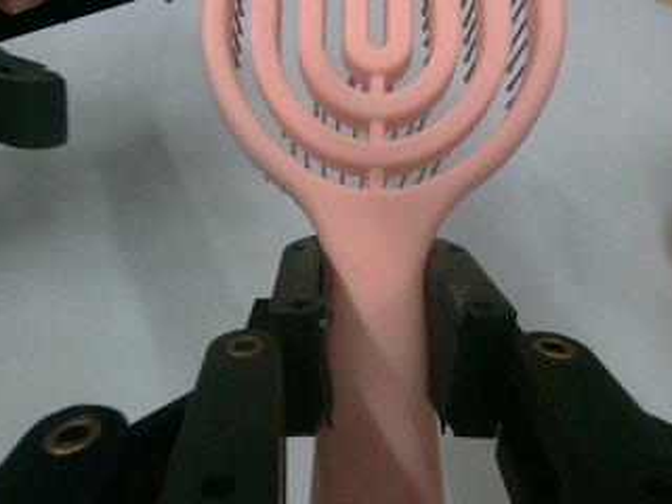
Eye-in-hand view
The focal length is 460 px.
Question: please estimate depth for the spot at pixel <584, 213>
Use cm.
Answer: 23.2 centimetres.

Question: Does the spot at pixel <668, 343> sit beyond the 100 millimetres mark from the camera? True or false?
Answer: True.

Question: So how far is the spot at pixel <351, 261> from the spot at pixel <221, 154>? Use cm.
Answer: 20.6 centimetres.

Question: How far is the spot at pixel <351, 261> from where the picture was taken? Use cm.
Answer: 7.6 centimetres.

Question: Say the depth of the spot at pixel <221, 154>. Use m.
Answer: 0.261 metres.

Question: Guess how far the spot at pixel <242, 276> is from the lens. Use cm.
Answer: 22.0 centimetres.

